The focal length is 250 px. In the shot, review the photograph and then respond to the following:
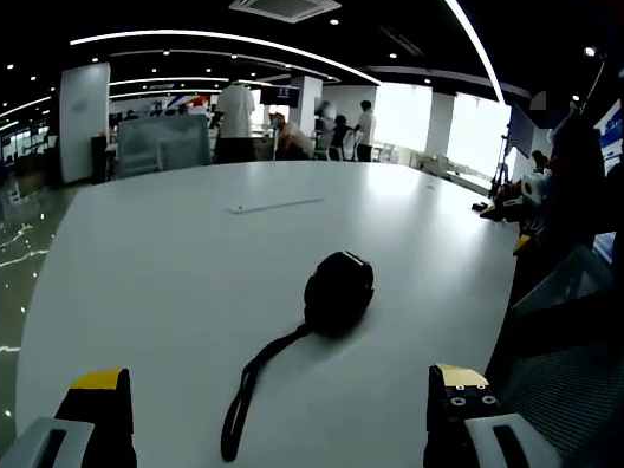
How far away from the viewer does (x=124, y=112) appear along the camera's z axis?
15.212 ft

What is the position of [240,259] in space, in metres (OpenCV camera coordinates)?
(-0.118, 0.042, 0.402)

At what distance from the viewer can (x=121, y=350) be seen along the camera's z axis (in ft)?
0.64

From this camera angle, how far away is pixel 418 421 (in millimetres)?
182

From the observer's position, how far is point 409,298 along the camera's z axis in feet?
1.20

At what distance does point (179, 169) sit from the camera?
3.203 feet

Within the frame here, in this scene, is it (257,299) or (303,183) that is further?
(303,183)

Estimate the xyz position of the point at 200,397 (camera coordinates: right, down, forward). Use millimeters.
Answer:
(-101, 151, 179)

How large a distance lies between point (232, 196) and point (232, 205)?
7.1cm

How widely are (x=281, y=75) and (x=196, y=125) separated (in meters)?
6.50

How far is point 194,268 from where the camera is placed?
0.36 meters

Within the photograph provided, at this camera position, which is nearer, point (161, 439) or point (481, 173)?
point (161, 439)

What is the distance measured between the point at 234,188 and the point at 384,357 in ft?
2.23

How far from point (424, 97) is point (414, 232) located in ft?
19.98

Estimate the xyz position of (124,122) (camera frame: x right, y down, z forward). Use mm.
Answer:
(-837, -534, 826)

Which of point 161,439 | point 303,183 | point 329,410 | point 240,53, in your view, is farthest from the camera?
point 240,53

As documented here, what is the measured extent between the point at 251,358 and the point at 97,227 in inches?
19.74

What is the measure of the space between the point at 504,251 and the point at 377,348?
661 mm

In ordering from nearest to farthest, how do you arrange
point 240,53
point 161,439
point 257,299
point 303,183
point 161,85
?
point 161,439 → point 257,299 → point 303,183 → point 240,53 → point 161,85

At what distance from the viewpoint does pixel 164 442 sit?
0.13 m

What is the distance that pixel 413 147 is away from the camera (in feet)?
18.21

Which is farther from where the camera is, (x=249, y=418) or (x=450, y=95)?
(x=450, y=95)

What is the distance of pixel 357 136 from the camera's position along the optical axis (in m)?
4.34
